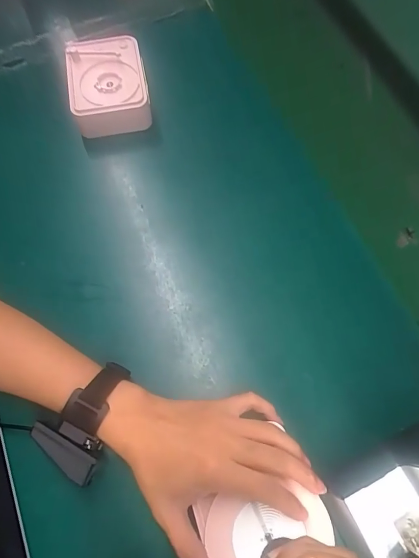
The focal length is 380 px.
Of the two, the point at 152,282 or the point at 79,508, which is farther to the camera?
the point at 152,282

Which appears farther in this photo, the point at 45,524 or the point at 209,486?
the point at 45,524

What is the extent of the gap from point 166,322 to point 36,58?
45.1 centimetres

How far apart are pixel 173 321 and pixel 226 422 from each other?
0.131m

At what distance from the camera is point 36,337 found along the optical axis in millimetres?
357

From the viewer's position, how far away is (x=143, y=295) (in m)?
0.425

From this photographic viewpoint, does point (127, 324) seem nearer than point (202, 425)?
No

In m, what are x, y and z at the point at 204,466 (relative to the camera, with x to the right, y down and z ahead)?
(-0.004, 0.147, 0.296)

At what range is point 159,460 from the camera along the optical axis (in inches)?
12.05

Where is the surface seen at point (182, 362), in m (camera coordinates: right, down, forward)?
(-0.028, 0.089, 0.400)

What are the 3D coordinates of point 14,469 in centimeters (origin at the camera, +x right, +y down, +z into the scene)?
(-18.4, 18.0, 35.6)

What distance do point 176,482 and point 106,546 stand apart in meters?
0.105

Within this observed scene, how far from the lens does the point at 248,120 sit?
3.169 feet

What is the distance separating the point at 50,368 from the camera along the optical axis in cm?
34.0

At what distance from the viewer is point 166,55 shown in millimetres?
739

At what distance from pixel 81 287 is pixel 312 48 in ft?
2.093

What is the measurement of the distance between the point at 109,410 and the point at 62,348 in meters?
0.079

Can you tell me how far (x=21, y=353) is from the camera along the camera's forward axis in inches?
13.47

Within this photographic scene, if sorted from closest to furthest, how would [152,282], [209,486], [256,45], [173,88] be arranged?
[209,486], [152,282], [256,45], [173,88]

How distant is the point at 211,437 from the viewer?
0.312 metres

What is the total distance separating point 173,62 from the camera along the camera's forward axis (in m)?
0.752

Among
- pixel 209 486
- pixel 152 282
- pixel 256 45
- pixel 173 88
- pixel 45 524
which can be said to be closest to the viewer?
pixel 209 486

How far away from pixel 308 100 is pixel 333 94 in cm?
5.9
